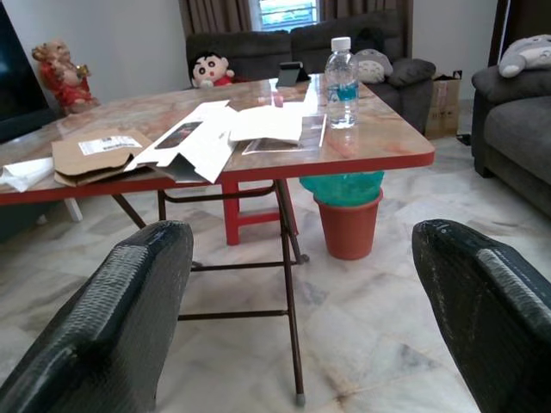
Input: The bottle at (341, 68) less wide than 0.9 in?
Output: nope
